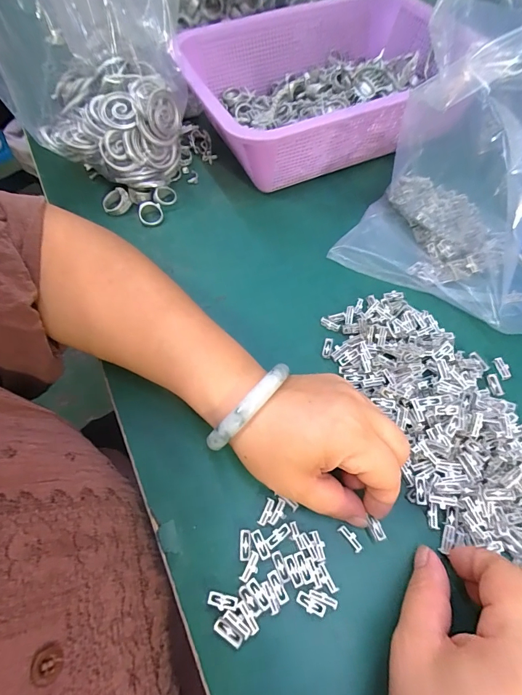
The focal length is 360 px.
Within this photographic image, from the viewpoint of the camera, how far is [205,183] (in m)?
0.39

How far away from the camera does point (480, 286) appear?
11.98 inches

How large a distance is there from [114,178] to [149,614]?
36.2 centimetres

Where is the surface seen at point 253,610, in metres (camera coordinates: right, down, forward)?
(-0.004, 0.147, 0.202)

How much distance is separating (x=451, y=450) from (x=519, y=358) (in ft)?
0.33

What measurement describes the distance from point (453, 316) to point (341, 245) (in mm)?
113

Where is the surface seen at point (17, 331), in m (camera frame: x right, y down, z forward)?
(-0.148, -0.010, 0.220)

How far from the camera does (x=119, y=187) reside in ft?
1.18

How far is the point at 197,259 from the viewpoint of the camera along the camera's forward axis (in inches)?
13.32

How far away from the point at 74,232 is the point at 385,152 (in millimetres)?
330

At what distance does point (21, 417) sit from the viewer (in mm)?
214

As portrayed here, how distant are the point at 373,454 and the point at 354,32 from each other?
52.2 cm

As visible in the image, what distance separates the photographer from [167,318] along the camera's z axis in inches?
9.10

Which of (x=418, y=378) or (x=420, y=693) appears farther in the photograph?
(x=418, y=378)

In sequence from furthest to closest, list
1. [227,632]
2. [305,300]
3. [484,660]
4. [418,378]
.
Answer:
[305,300], [418,378], [227,632], [484,660]

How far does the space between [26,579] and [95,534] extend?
0.120 ft

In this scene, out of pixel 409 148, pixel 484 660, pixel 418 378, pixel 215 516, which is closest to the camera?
pixel 484 660

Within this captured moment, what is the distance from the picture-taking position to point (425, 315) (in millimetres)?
292

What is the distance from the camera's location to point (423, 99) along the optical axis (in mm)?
313

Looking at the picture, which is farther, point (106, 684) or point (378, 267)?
point (378, 267)

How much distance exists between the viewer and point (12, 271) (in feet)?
0.70

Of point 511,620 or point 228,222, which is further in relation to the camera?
point 228,222

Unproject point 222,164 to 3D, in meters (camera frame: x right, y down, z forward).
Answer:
(-0.043, -0.204, 0.405)
